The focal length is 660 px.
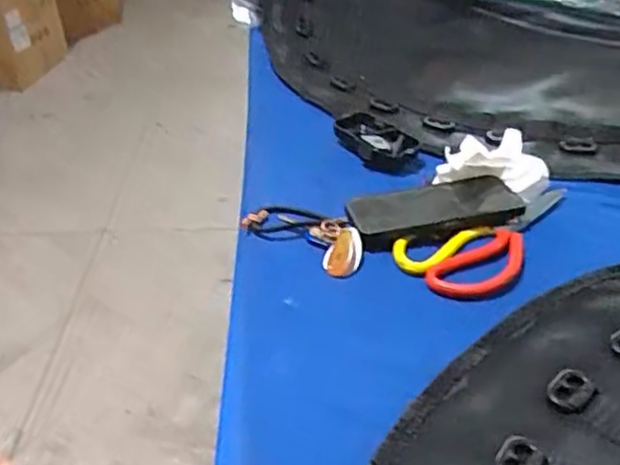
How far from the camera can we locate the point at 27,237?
183.2 centimetres

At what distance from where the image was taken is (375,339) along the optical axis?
530 millimetres

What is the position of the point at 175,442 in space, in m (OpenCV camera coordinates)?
(-0.267, 0.418, 1.316)

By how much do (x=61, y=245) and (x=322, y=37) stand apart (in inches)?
42.95

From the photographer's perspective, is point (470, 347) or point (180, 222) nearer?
point (470, 347)

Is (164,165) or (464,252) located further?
(164,165)

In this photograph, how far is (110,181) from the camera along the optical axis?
1853 mm

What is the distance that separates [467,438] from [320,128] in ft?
2.073

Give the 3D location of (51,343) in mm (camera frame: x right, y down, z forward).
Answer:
(-615, 263, 1574)

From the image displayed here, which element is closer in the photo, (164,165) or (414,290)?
(414,290)

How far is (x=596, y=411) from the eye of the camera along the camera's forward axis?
461mm

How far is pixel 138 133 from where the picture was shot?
1.834m

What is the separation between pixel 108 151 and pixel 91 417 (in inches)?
30.49

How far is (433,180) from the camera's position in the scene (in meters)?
0.704

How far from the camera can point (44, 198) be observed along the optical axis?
6.078 ft

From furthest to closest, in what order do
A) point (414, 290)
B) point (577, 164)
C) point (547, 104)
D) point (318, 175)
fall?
point (318, 175)
point (547, 104)
point (577, 164)
point (414, 290)

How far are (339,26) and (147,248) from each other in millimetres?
948

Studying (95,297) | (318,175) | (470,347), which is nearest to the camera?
(470,347)

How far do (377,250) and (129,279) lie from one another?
126.4cm

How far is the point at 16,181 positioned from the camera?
1854 mm

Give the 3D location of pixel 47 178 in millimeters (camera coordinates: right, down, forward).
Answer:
(-733, -151, 1855)

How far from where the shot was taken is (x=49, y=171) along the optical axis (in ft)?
6.086

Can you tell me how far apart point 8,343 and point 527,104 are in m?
1.282
